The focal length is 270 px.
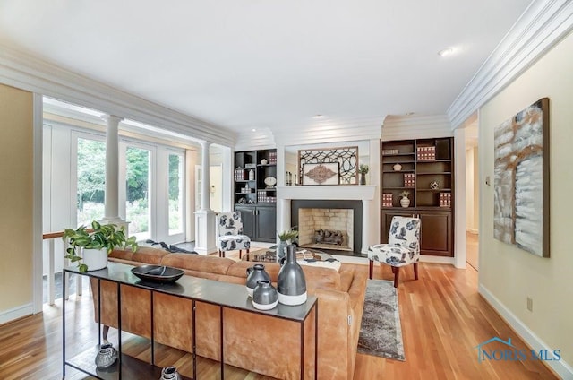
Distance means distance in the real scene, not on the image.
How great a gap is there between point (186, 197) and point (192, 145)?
4.33 ft

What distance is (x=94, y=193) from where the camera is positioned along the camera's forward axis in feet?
15.8

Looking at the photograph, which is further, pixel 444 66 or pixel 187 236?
pixel 187 236

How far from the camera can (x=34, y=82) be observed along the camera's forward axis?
2.76 m

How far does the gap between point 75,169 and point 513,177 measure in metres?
5.98

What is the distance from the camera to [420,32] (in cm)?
229

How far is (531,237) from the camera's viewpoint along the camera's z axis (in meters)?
2.17

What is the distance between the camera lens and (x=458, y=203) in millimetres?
4645

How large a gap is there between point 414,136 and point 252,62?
3508mm

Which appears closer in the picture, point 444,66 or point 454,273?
point 444,66

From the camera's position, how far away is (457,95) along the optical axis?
3.76 metres

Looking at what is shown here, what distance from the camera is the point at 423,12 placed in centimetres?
203

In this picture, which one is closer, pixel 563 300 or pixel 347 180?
pixel 563 300

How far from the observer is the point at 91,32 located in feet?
7.50

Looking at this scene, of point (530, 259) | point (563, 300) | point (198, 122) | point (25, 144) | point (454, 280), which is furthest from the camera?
point (198, 122)

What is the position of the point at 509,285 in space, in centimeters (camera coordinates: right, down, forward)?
(219, 94, 263)

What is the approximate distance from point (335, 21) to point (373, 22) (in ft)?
1.03

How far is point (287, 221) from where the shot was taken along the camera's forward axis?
5.69m

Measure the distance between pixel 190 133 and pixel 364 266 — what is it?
157 inches

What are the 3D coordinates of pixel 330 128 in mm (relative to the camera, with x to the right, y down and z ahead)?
(863, -1194, 5211)

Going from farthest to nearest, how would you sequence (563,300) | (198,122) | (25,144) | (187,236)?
(187,236) → (198,122) → (25,144) → (563,300)

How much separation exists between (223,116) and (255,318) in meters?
3.92

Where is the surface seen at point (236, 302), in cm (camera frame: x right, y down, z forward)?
(-27, 61, 145)
